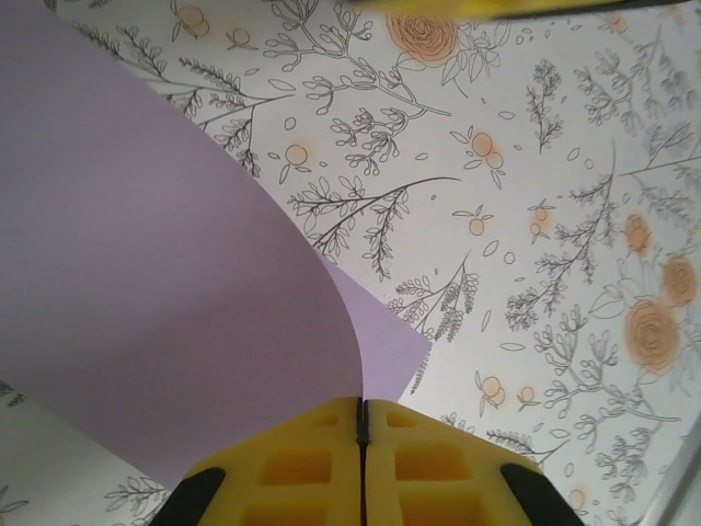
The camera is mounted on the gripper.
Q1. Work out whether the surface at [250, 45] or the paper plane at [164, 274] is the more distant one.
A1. The surface at [250, 45].

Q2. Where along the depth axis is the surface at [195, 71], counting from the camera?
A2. About 16.9 centimeters.

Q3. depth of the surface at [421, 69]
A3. About 20.5 centimeters.

